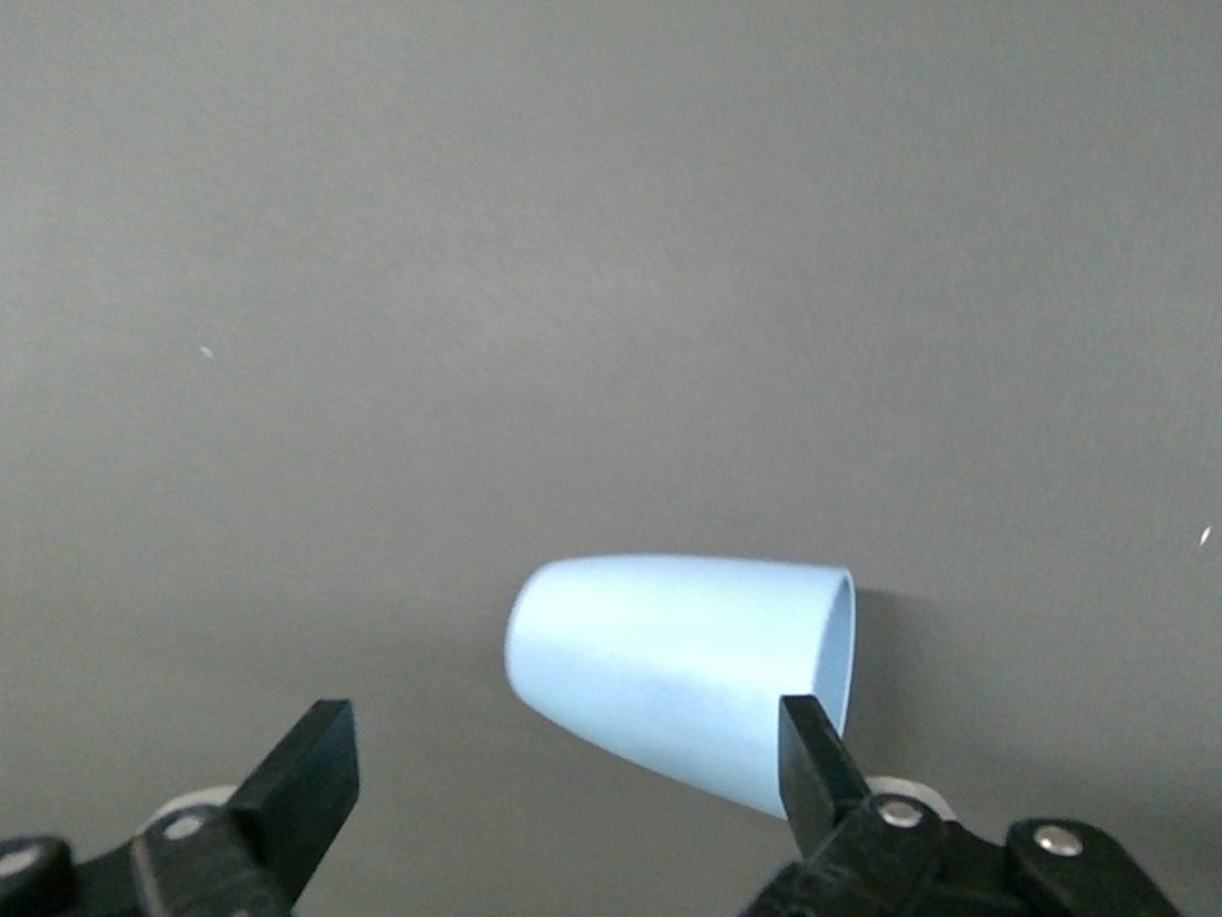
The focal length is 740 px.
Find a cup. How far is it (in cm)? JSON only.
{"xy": [678, 665], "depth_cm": 21.6}
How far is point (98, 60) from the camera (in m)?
0.417
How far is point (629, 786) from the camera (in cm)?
29.7
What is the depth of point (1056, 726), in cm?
24.6
